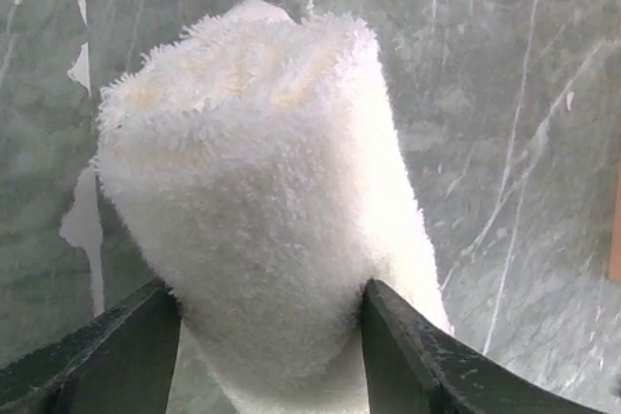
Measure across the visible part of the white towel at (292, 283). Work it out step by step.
True span ≈ 6.3 cm
Opposite edges: (196, 341), (418, 209)
Apparent span = √((418 - 196)² + (341 - 209)²) = 258 px
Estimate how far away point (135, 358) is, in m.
0.11
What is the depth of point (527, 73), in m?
0.28
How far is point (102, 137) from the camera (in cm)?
12.1
